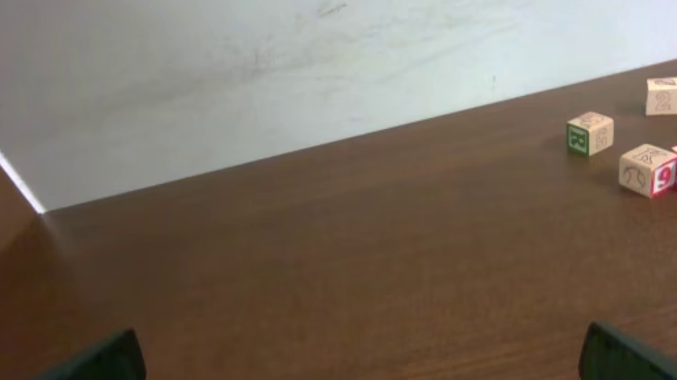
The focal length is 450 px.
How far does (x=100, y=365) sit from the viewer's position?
0.082 meters

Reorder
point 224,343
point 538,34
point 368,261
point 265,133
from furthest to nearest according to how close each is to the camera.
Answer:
1. point 265,133
2. point 538,34
3. point 368,261
4. point 224,343

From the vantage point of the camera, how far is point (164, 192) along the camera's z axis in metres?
0.652

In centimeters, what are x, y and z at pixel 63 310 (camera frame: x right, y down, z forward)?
(-27.6, 12.2, 46.2)

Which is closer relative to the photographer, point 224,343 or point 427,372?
point 427,372

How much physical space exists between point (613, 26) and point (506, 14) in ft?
0.462

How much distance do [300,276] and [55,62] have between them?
468 millimetres

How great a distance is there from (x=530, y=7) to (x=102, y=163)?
632 millimetres

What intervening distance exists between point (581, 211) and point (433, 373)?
0.619ft

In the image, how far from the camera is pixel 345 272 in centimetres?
38.0

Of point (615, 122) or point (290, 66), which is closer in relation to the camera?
point (615, 122)

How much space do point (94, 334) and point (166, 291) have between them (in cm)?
6.9

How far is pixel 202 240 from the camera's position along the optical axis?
0.500 meters

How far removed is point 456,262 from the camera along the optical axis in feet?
1.141

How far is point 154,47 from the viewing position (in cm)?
58.7

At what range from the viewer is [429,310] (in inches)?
12.42

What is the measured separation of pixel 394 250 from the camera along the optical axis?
38.5 centimetres

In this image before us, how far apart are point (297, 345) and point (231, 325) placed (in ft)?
0.228

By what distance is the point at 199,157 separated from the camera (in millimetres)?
665

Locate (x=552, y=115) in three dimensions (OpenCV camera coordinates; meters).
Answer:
(0.248, -0.086, 0.501)

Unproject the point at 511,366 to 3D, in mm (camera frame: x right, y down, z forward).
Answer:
(103, 106, 259)

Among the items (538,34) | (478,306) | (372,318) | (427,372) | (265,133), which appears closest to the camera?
(427,372)

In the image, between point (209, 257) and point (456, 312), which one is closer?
point (456, 312)
